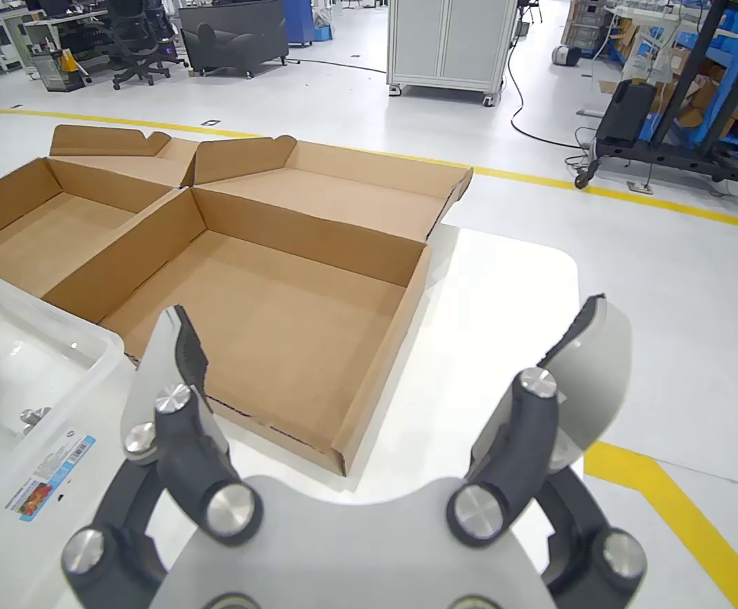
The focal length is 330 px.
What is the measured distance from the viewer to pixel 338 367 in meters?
0.32

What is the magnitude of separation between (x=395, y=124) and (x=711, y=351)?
2218mm

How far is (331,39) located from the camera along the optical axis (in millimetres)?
4641

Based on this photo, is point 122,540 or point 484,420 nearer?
point 122,540

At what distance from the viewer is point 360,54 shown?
12.984 ft

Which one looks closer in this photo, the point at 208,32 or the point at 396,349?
the point at 396,349

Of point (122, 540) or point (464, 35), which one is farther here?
point (464, 35)

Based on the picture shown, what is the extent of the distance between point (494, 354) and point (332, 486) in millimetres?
191

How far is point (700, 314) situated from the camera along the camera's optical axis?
3.628 feet

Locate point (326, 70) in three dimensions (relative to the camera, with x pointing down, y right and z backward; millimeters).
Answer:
(-2664, -503, -3534)

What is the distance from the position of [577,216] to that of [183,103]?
331.0cm

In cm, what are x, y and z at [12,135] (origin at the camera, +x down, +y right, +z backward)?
(-140.5, -299.6, -244.4)

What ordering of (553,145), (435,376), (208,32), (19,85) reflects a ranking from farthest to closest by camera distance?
(19,85) → (208,32) → (553,145) → (435,376)

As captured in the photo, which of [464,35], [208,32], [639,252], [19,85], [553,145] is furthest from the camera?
[19,85]

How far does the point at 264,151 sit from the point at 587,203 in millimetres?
1663

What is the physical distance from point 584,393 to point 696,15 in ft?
8.05

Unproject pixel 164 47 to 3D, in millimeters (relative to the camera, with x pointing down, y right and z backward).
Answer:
(-2979, -2390, -3479)

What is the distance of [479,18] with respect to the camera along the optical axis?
85.48 inches

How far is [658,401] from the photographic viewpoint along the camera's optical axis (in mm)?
912

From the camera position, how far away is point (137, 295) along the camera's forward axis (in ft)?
1.26

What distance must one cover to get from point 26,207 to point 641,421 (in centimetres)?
144.8

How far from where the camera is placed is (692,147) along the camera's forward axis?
1.66 m

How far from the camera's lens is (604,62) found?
11.559 ft
